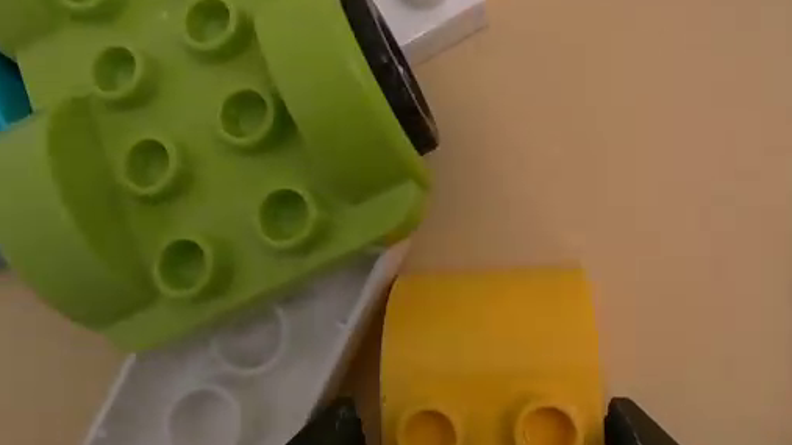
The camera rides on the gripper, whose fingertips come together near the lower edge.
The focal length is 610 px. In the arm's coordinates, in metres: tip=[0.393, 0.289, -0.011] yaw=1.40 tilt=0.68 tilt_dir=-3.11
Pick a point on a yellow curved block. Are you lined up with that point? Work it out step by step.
Yellow curved block: at (494, 348)
Where the gripper would land if lowered straight down: (477, 433)
Gap right in the image: about 0.004 m
Gap up in the image: about 0.014 m
Image right, in the arm's axes = (cos(yaw), sin(yaw)) = (cos(1.40), sin(1.40)) = (0.170, 0.985)
Image up, in the arm's axes = (-sin(yaw), cos(yaw)) = (-0.985, 0.170)
Move = gap right * image right + gap up * image up = 0.004 * (0.170, 0.985) + 0.014 * (-0.985, 0.170) = (-0.013, 0.006) m
New position = tip + move = (0.393, 0.289) + (-0.013, 0.006) = (0.380, 0.295) m
Length of the move = sqrt((-0.013)^2 + 0.006^2) = 0.014 m
Lined up (within 0.02 m)? 0.014 < 0.02, so yes
